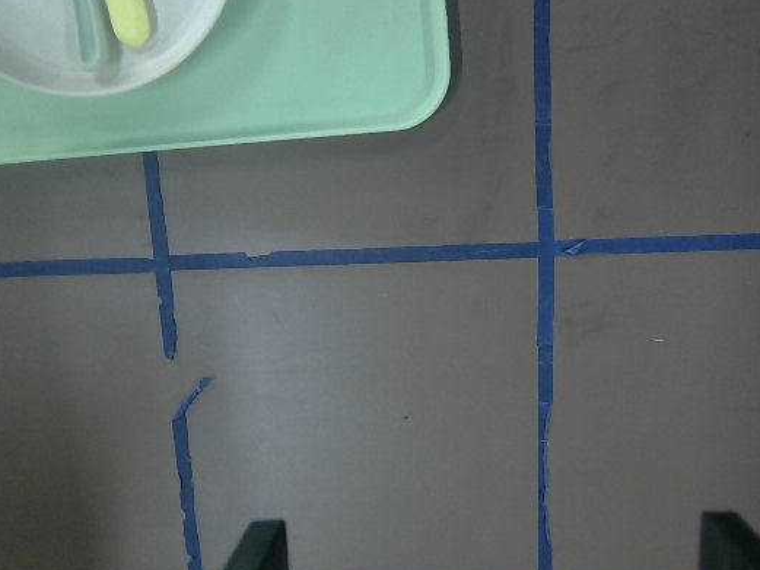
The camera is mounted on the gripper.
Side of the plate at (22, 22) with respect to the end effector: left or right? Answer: Left
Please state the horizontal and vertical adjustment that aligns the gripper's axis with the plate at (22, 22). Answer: 26 centimeters left, 19 centimeters up
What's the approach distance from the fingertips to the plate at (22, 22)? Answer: 26 centimeters
